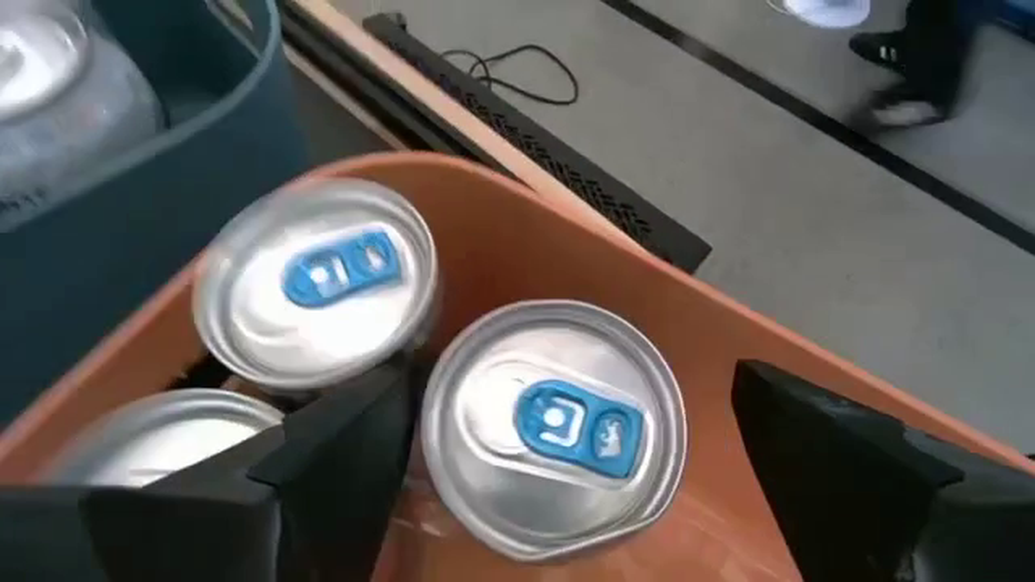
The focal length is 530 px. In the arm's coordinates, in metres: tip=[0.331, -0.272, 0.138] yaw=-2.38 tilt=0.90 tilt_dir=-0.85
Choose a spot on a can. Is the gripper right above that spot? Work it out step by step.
Can: at (555, 419)
Spot straight below the gripper: (577, 382)
Error right in the picture ≈ -0.005 m
Error up in the picture ≈ -0.010 m
Picture right, in the arm's axes = (cos(yaw), sin(yaw)) = (cos(-2.38), sin(-2.38)) = (-0.724, -0.690)
Picture up, in the arm's axes = (-sin(yaw), cos(yaw)) = (0.690, -0.724)
Move = error right × picture right + error up × picture up = -0.005 × (-0.724, -0.690) + (-0.010) × (0.690, -0.724) = (-0.003, 0.011) m
Goal = tip + move = (0.331, -0.272) + (-0.003, 0.011) = (0.328, -0.261) m
Distance to move = √((-0.003)² + 0.011²) = 0.011 m
Lined up (within 0.02 m)? 0.011 < 0.02, so yes
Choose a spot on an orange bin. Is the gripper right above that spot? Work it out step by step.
Orange bin: at (523, 251)
Spot straight below the gripper: (577, 382)
Error right in the picture ≈ -0.010 m
Error up in the picture ≈ 0.055 m
Picture right, in the arm's axes = (cos(yaw), sin(yaw)) = (cos(-2.38), sin(-2.38)) = (-0.724, -0.690)
Picture up, in the arm's axes = (-sin(yaw), cos(yaw)) = (0.690, -0.724)
Move = error right × picture right + error up × picture up = -0.010 × (-0.724, -0.690) + 0.055 × (0.690, -0.724) = (0.045, -0.033) m
Goal = tip + move = (0.331, -0.272) + (0.045, -0.033) = (0.376, -0.305) m
Distance to move = √(0.045² + (-0.033)²) = 0.056 m
Lined up (within 0.02 m)? 0.056 ≥ 0.02, so no
